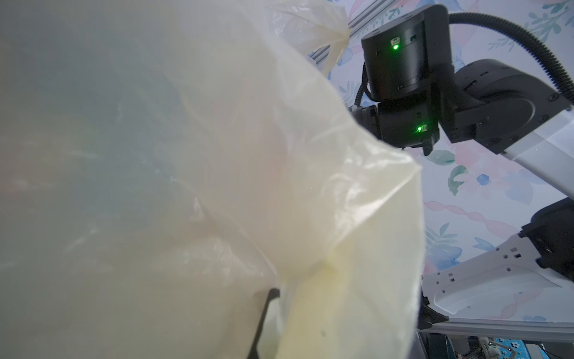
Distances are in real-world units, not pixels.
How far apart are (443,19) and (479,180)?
63.3 cm

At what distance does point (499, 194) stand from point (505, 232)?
10.4 cm

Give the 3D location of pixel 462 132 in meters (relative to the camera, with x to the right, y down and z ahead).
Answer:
(0.175, -0.047, 0.194)

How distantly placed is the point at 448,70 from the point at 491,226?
0.658 meters

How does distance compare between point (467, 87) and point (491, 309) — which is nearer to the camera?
point (467, 87)

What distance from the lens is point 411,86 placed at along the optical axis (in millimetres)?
196

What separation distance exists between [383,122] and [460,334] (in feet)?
2.616

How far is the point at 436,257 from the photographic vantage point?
26.95 inches

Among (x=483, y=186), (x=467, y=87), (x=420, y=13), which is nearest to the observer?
(x=420, y=13)

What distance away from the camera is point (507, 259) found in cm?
30.9

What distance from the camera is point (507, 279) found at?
1.014 ft

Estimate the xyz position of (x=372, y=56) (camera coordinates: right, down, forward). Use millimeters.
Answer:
(87, -116, 194)

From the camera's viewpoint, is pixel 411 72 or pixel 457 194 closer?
pixel 411 72

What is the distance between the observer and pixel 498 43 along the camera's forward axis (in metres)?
0.549

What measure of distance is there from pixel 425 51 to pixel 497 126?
91 mm

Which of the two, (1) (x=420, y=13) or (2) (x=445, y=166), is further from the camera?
(2) (x=445, y=166)

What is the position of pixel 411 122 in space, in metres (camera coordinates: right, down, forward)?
(0.140, -0.063, 0.218)

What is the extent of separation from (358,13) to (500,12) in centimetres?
37.7

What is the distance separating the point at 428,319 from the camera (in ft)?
1.347

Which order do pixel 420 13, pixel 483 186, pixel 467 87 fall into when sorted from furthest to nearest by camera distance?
pixel 483 186
pixel 467 87
pixel 420 13

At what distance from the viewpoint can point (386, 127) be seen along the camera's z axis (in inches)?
9.10

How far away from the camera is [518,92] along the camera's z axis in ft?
0.558

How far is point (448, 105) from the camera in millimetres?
187
